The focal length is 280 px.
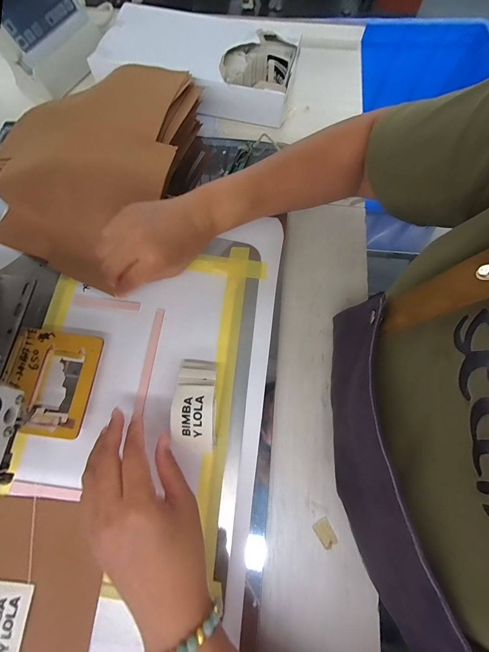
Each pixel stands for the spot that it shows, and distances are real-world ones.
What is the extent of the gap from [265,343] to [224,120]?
0.373 meters

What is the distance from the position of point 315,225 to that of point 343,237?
0.141 feet

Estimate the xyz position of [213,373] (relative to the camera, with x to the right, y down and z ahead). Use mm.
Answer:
(-33, 49, 294)

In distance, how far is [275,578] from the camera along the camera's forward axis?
0.941ft

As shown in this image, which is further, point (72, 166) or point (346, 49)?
point (346, 49)

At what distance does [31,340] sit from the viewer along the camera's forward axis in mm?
299

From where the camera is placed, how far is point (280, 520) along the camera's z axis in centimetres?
29.9

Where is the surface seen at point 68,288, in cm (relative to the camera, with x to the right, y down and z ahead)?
(-22.2, -4.8, 33.9)

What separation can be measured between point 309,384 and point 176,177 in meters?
0.338

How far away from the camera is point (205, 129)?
43.3 cm

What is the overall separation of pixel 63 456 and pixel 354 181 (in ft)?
1.476

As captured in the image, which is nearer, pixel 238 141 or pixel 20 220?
pixel 20 220

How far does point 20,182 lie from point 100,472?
0.374 meters

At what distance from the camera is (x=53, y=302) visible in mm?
336

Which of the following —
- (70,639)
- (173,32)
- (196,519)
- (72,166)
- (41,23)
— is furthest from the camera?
(173,32)

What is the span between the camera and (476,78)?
0.649 m

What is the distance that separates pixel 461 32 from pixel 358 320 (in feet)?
2.615

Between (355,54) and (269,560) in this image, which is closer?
(269,560)

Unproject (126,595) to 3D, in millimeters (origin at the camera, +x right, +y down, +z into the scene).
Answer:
(-88, 197, 211)

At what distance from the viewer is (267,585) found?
28.4cm

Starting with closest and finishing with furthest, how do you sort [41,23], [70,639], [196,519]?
[196,519] < [70,639] < [41,23]

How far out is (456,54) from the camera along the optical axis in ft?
2.012

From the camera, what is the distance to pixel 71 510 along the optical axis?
10.85 inches
